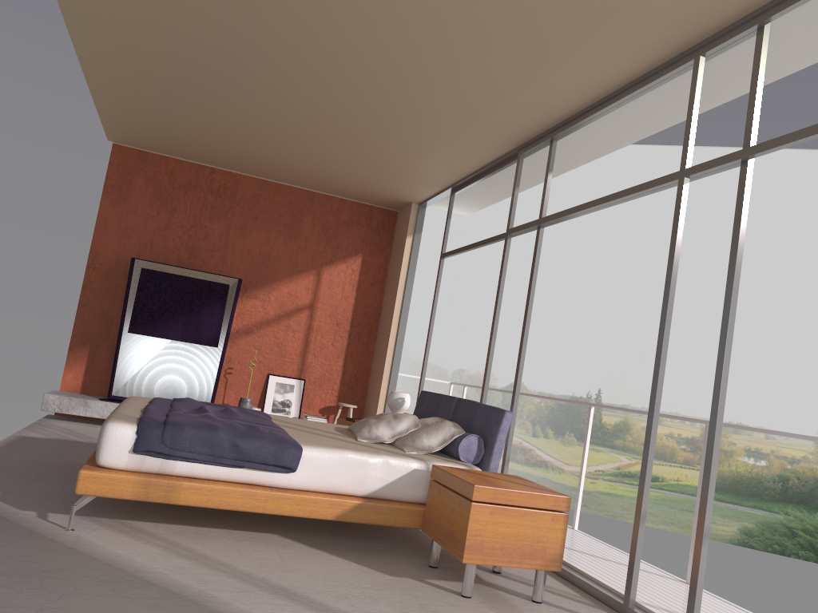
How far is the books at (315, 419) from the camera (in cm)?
834.2
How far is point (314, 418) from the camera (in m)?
8.339
